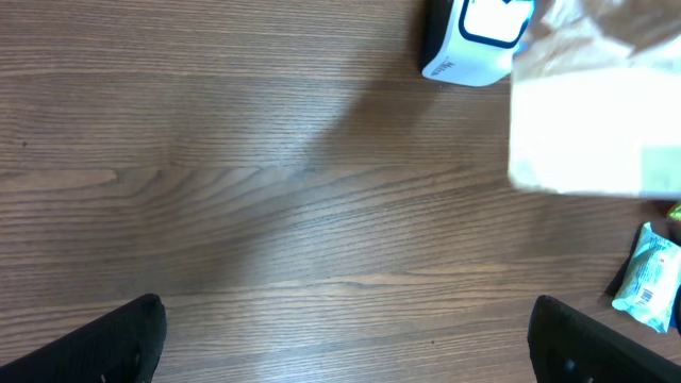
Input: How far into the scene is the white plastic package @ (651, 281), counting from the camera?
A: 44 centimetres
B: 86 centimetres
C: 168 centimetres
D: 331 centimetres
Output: A: 44 centimetres
